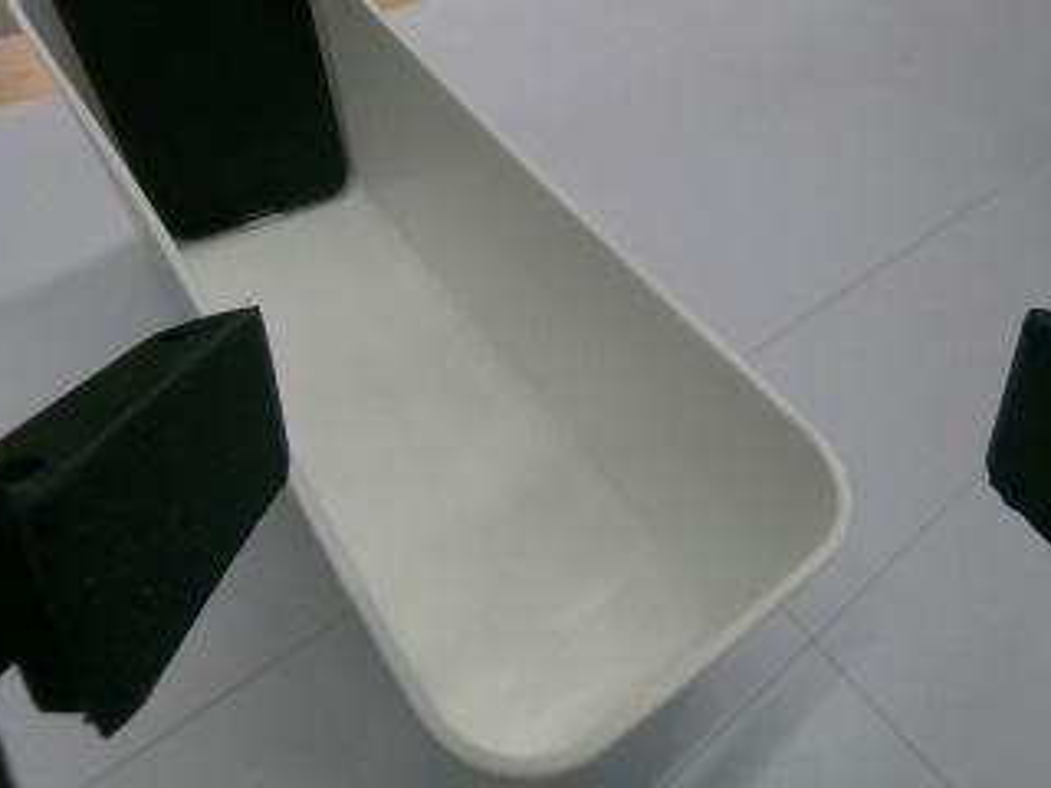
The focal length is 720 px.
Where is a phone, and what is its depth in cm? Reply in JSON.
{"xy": [205, 67], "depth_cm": 25.3}
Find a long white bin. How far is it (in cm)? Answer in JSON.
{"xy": [573, 497], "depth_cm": 24.0}
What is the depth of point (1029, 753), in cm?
21.3
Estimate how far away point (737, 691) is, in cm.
21.2
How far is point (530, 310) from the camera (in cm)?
23.5
